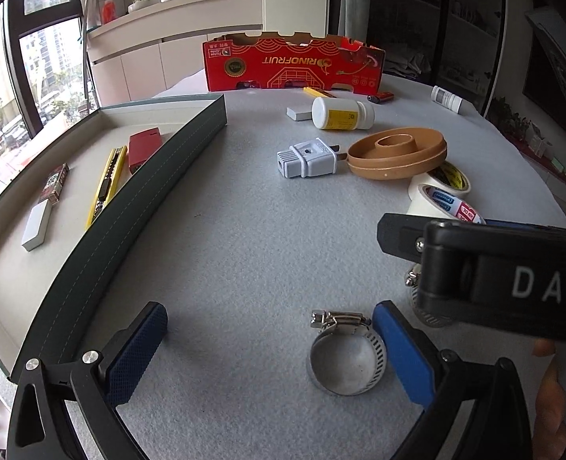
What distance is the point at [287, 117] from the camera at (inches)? It's 10.4 in away.
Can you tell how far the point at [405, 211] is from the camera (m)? Depth: 0.165 m.
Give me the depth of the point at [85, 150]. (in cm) Estimated at 22.0 cm.
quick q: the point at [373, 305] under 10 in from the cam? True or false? true
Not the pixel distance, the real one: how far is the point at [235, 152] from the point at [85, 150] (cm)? 20.7 cm
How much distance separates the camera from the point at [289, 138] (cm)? 22.8 cm or so.
